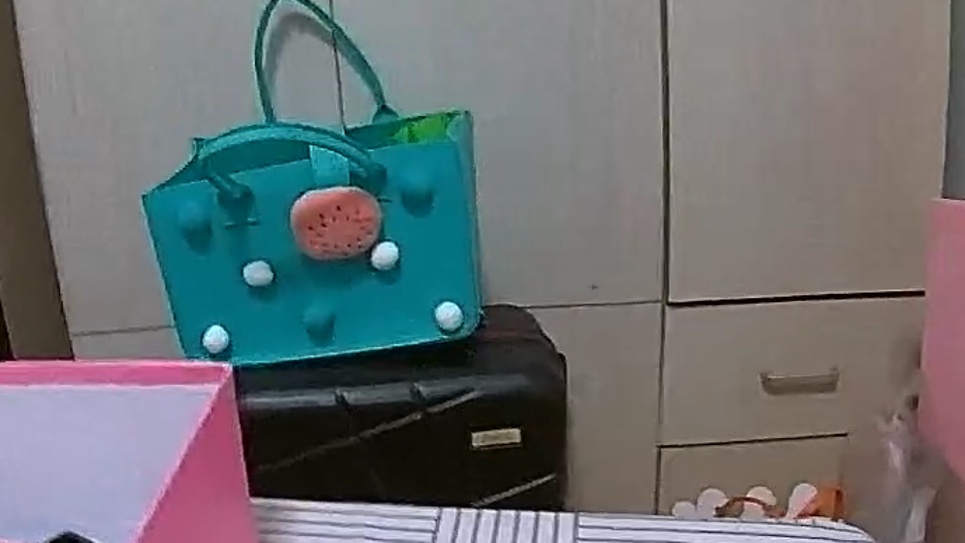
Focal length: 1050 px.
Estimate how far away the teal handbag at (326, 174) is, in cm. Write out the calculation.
Physical size ≈ 29.5 cm
Edge pixels: (160, 183), (472, 167)
Size in the image = √((472 - 160)² + (183 - 167)²) = 312 px
Depth = focal length × physical size / size in the image = 1050 × 29.5 / 312 = 99.3 cm
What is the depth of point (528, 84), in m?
1.060
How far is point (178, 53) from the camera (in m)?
1.058
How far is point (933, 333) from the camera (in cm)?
93.7
